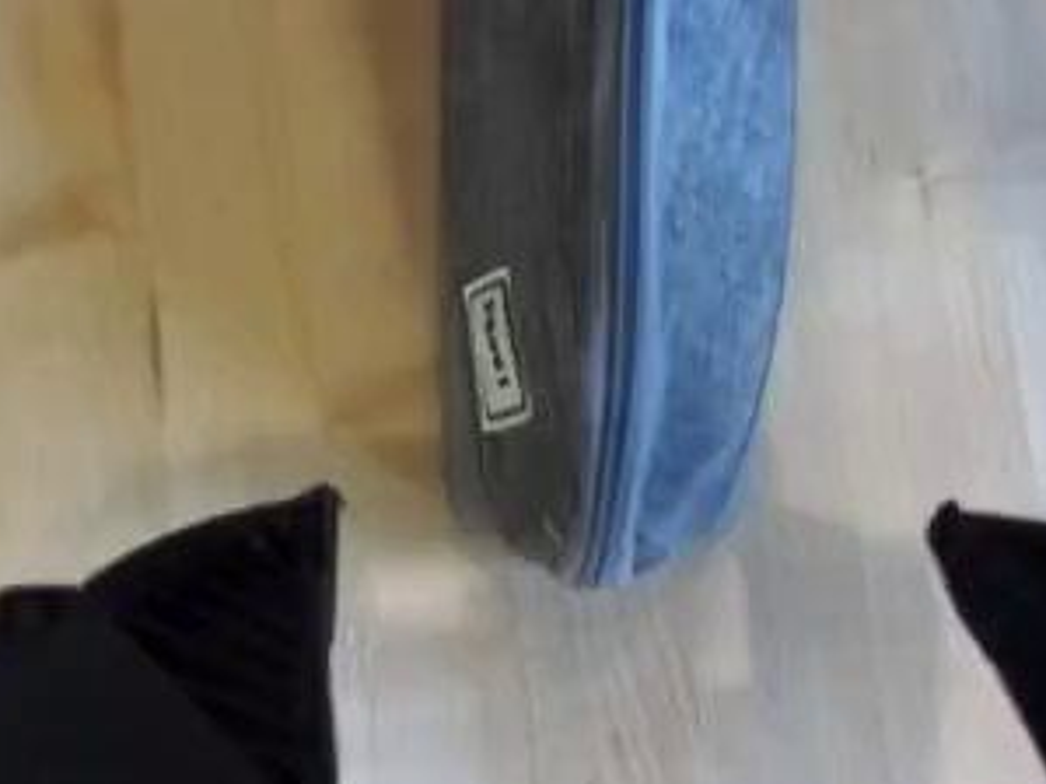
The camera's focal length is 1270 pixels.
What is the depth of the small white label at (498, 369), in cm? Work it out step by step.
Real span ≈ 3.4 cm
Edges: (485, 279), (507, 428)
Apparent span = √((507 − 485)² + (428 − 279)²) = 151 px
Distance from the camera = focal length × real span ÷ apparent span = 1270 × 3.4 ÷ 151 = 28.6 cm
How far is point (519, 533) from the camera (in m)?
0.287
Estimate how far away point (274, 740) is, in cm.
12.4
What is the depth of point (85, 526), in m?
0.358
